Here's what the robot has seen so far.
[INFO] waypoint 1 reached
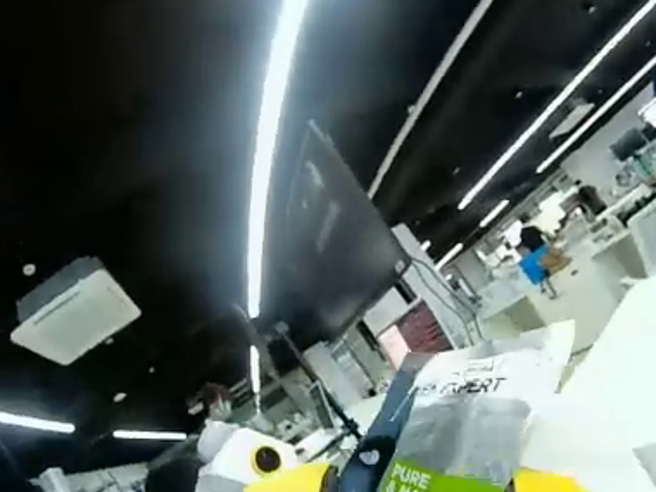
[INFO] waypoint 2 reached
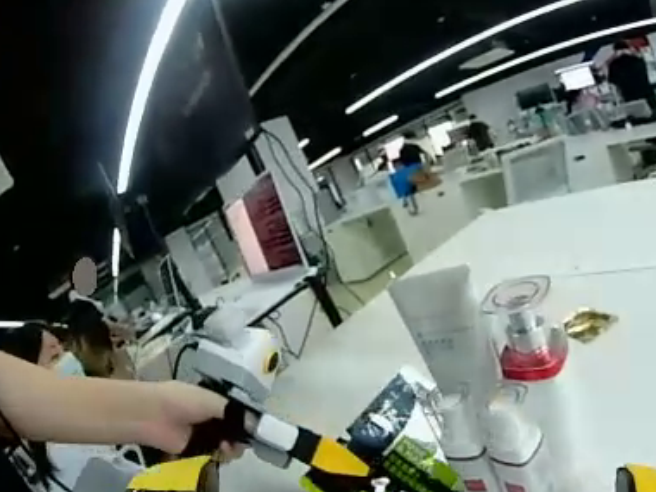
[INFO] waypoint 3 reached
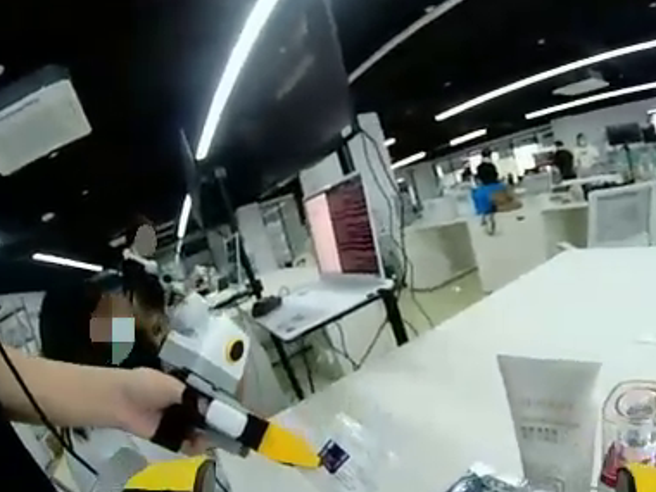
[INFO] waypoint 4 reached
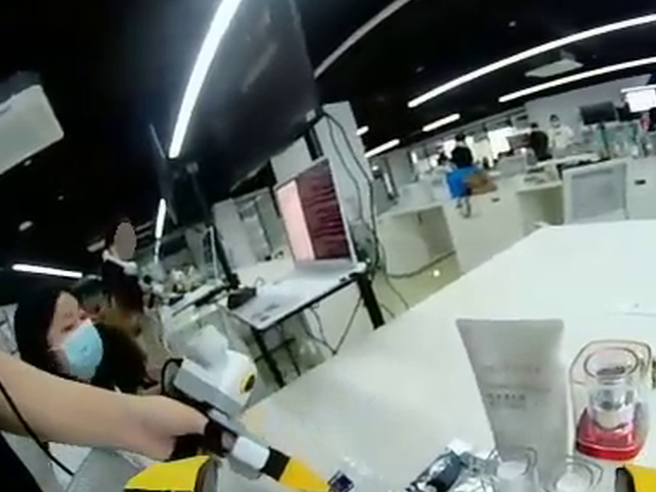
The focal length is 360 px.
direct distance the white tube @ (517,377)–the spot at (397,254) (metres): 3.85
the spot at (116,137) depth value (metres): 3.49
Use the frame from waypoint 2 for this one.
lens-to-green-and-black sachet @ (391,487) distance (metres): 0.24
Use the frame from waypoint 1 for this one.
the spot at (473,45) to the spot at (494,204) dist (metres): 3.08
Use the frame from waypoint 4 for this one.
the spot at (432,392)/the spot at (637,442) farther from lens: spot at (432,392)
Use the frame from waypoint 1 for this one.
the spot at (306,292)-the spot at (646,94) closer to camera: spot at (306,292)
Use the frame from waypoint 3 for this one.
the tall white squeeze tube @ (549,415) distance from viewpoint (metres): 0.15
